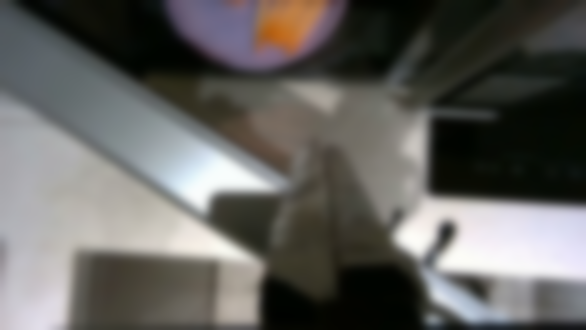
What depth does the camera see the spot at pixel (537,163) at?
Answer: 397 mm.
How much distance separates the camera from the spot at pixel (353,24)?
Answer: 338 mm.
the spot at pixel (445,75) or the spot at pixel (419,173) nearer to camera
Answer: The spot at pixel (445,75).
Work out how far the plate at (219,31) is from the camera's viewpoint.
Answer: 351 mm.
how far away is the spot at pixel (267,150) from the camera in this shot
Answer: 414 mm.
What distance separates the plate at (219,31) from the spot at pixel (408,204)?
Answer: 325 mm.
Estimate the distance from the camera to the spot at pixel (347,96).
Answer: 415 mm.
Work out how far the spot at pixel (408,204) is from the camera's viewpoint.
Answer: 405 mm.
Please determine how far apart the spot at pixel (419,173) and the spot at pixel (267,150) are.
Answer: 209 mm.
